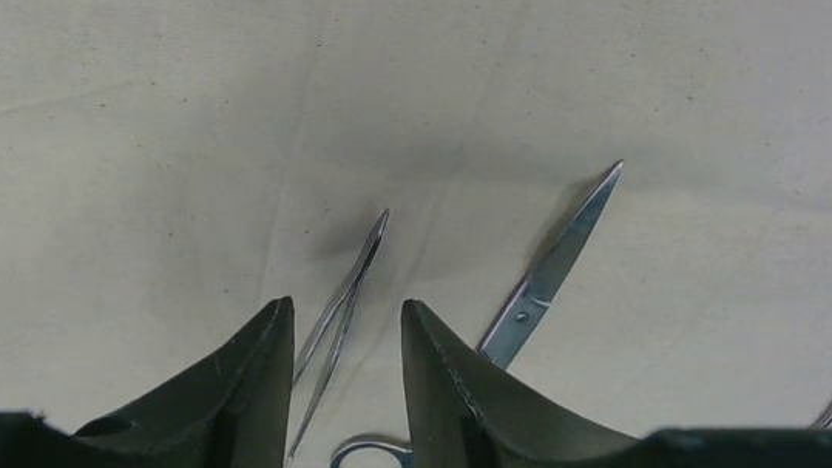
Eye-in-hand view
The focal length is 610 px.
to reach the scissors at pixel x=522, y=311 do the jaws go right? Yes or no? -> Yes.
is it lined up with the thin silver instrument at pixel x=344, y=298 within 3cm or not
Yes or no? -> Yes.
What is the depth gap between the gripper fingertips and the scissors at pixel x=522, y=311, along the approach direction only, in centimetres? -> Something like 1.1cm.
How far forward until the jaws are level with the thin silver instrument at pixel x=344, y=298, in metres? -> The thin silver instrument at pixel x=344, y=298: 0.014m.
